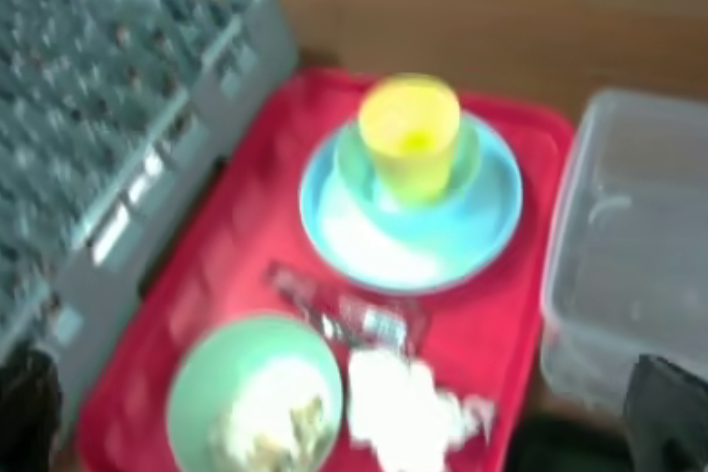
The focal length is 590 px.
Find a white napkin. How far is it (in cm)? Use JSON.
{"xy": [411, 420], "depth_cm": 37.6}
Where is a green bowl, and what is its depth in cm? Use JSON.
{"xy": [265, 338], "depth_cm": 42.9}
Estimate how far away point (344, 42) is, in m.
0.65
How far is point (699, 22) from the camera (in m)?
0.57
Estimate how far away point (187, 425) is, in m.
0.40
